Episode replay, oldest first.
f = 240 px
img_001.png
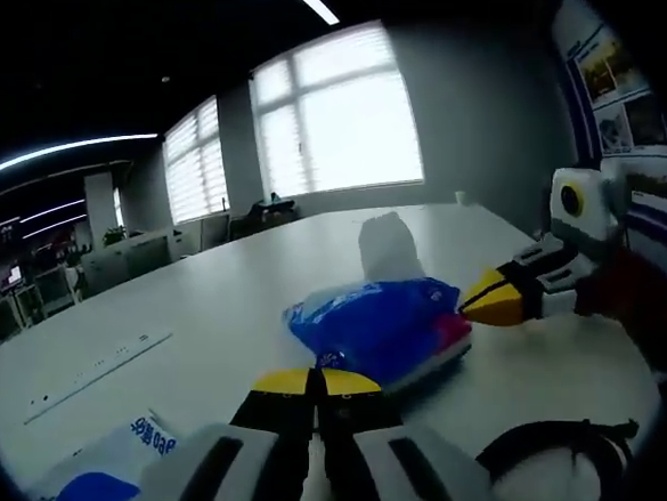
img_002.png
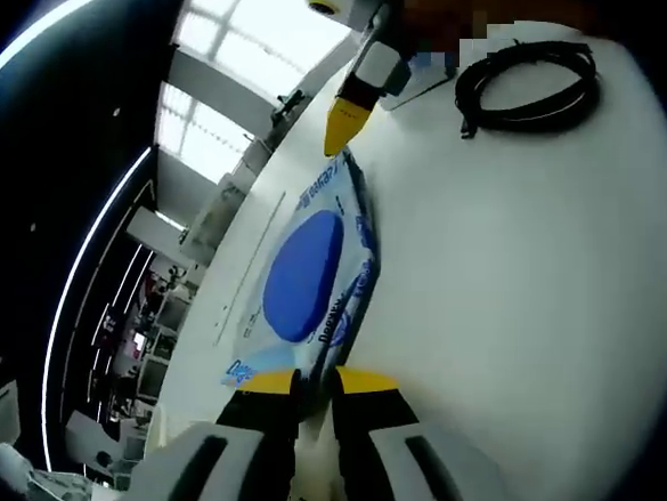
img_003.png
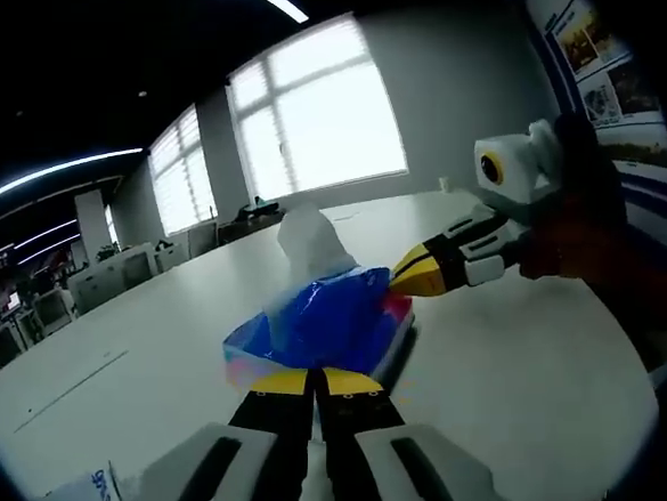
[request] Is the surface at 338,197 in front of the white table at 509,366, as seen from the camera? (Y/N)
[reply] N
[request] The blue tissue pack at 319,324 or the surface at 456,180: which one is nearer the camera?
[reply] the blue tissue pack at 319,324
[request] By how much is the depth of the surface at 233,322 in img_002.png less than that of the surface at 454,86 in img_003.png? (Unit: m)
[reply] 1.20 m
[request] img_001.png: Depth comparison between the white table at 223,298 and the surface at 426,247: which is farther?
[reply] the surface at 426,247
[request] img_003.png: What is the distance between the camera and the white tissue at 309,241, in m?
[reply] approximately 0.19 m
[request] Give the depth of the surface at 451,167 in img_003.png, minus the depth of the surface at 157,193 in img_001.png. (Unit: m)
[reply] -1.89 m
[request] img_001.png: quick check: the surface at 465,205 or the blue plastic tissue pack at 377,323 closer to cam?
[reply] the blue plastic tissue pack at 377,323
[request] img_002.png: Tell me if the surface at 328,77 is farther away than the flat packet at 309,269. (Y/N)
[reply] Y
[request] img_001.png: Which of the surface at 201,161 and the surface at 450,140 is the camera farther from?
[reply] the surface at 201,161
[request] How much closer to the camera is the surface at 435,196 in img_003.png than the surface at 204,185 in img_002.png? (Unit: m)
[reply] 3.03 m
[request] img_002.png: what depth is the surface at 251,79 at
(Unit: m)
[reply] approximately 2.23 m
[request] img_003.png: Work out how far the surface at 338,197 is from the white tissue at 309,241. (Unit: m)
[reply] approximately 2.17 m
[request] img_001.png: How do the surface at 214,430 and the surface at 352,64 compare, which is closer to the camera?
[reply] the surface at 214,430
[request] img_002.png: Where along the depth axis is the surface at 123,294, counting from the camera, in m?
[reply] approximately 3.67 m
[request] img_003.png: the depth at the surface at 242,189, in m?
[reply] approximately 2.71 m
